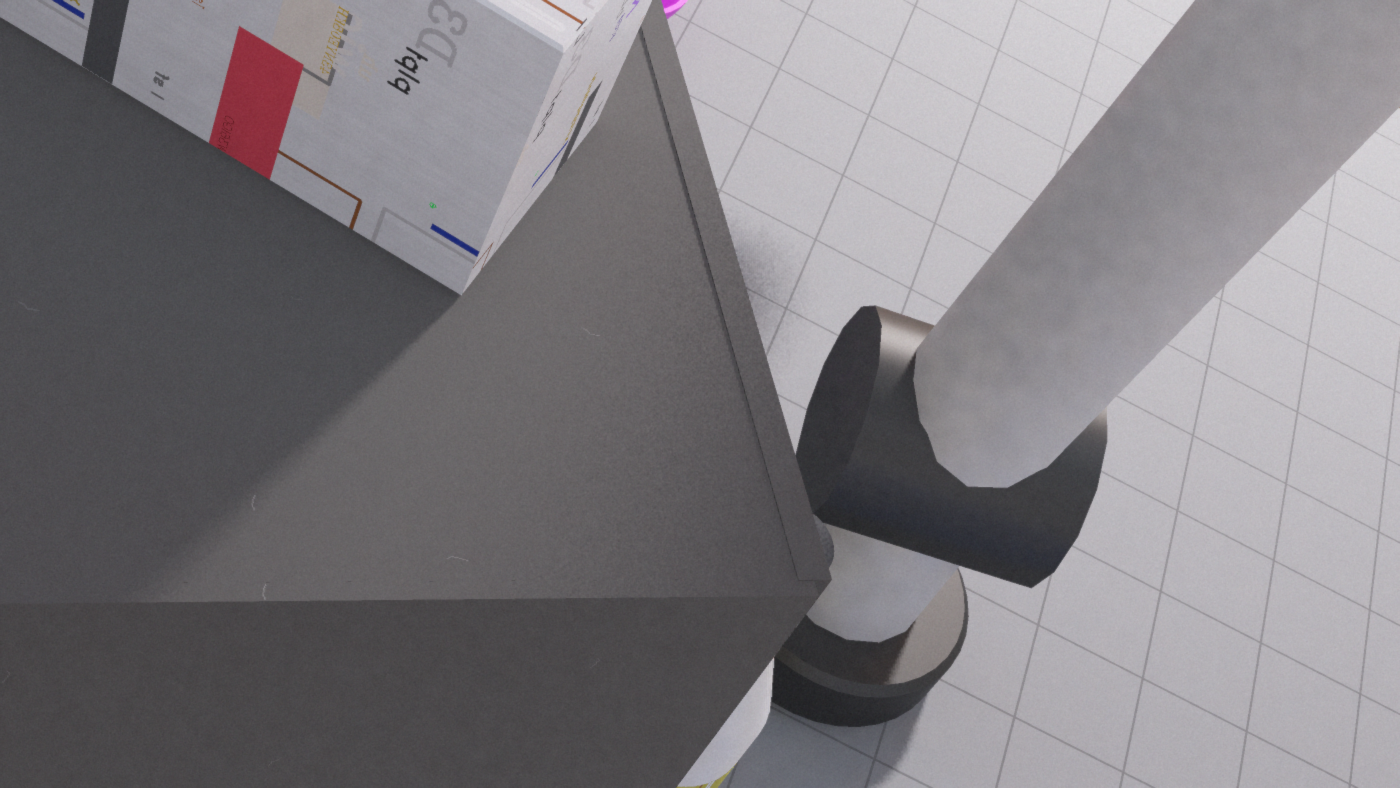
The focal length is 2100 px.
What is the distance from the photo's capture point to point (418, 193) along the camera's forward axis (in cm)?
42.6

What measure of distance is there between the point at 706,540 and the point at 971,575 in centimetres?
60.4

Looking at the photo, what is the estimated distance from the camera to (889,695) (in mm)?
911

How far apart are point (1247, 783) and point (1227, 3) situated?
47.9 cm

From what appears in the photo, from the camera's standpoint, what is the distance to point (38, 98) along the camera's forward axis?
432 millimetres

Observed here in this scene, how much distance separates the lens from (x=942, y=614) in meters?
0.94

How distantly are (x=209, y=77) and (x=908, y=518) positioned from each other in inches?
18.01

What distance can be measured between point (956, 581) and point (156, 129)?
0.59m

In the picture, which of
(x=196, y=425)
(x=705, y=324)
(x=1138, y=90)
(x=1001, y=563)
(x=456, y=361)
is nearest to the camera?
(x=196, y=425)

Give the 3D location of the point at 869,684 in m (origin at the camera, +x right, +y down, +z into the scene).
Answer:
(0.073, 0.125, 0.906)

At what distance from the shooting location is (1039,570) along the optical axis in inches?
33.38

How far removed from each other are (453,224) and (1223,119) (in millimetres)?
311

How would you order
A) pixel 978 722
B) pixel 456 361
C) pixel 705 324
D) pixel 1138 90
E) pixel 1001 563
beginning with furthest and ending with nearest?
1. pixel 978 722
2. pixel 1001 563
3. pixel 1138 90
4. pixel 705 324
5. pixel 456 361

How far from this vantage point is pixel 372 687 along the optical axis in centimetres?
41.6

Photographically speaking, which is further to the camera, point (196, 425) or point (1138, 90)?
point (1138, 90)

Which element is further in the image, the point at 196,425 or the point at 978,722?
the point at 978,722

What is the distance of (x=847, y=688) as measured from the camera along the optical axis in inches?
35.57

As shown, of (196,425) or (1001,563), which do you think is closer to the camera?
(196,425)

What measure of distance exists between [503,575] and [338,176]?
92 mm

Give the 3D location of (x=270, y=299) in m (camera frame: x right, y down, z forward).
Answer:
(-0.086, -0.019, 0.422)

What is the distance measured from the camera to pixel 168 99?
43.7 centimetres

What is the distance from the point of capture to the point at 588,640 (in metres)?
0.42

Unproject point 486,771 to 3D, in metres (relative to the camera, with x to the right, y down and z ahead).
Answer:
(-0.047, 0.083, 0.460)
